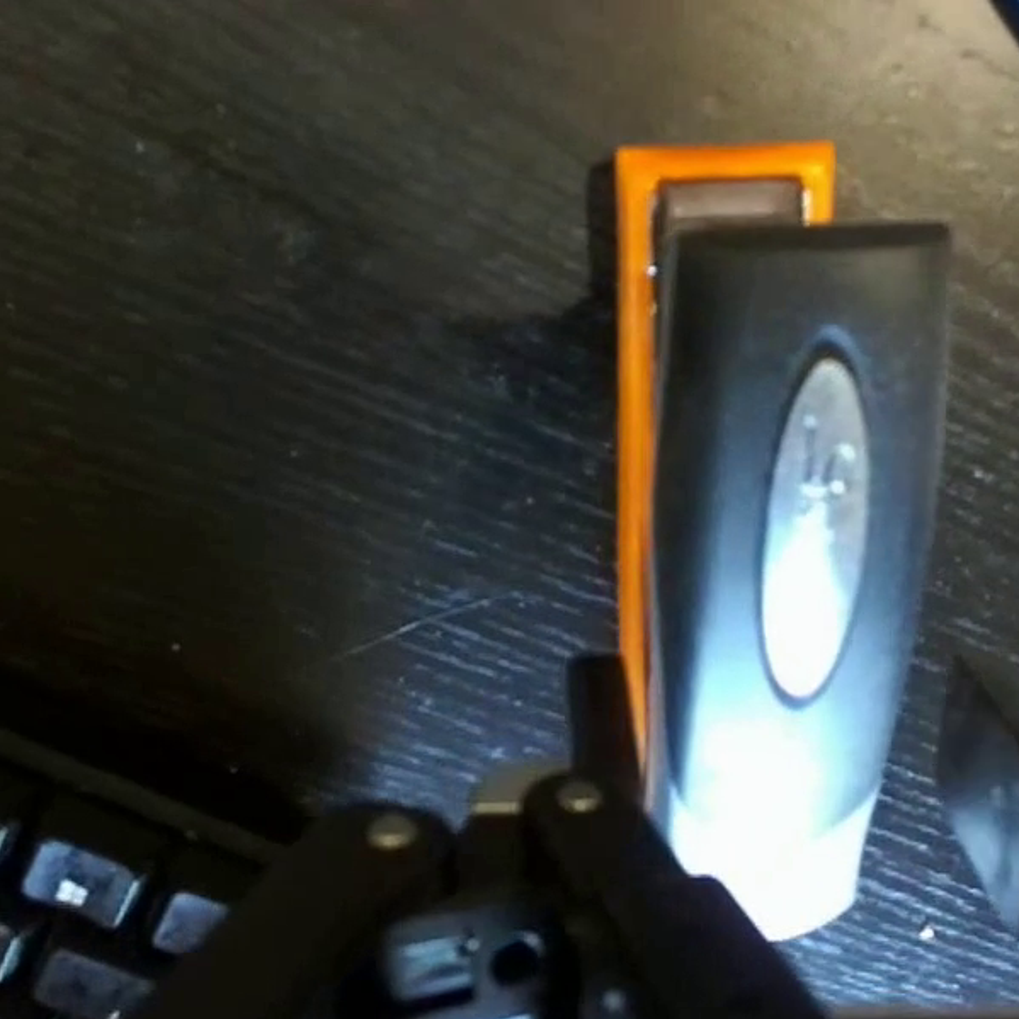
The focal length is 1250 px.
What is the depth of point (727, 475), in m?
0.14
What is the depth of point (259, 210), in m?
0.21
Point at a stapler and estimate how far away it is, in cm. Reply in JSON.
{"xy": [779, 303], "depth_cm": 13.5}
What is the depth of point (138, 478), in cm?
22.4
